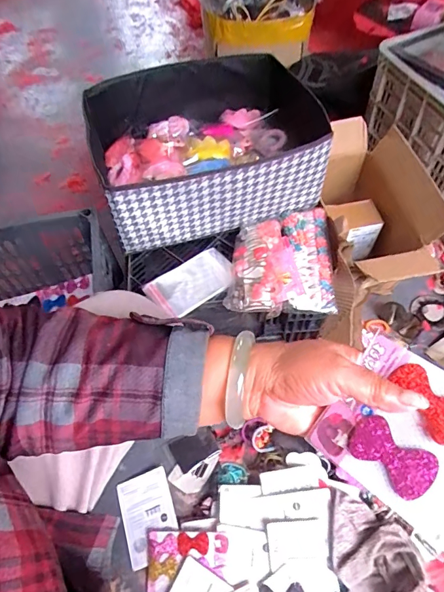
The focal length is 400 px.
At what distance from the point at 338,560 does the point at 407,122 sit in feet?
3.09

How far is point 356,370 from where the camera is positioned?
0.27 meters

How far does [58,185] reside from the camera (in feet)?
4.05

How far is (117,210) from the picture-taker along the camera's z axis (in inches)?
26.52

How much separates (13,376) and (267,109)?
0.80m

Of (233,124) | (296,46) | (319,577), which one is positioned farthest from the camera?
(296,46)

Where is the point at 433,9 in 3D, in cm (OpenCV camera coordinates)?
(60.2, -81.6, 112.7)

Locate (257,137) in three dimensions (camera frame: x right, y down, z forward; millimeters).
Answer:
(75, -338, 842)

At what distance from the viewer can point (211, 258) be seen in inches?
31.76

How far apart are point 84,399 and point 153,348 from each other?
62 millimetres

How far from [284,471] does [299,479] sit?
0.093 feet

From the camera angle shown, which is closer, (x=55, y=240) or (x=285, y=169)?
(x=285, y=169)

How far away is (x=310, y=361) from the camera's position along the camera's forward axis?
0.28m

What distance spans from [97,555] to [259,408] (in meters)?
0.26

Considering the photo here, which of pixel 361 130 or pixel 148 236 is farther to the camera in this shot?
pixel 361 130

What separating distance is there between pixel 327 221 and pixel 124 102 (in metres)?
0.48

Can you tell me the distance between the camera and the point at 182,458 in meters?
0.76

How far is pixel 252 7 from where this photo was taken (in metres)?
1.08

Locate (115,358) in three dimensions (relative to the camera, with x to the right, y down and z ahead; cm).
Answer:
(-8.0, 4.7, 29.6)

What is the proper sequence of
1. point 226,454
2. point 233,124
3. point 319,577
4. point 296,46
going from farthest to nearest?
point 296,46, point 233,124, point 226,454, point 319,577

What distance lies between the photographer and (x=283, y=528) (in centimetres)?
64.4

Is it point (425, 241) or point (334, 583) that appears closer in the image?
point (334, 583)

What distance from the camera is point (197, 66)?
0.81 m
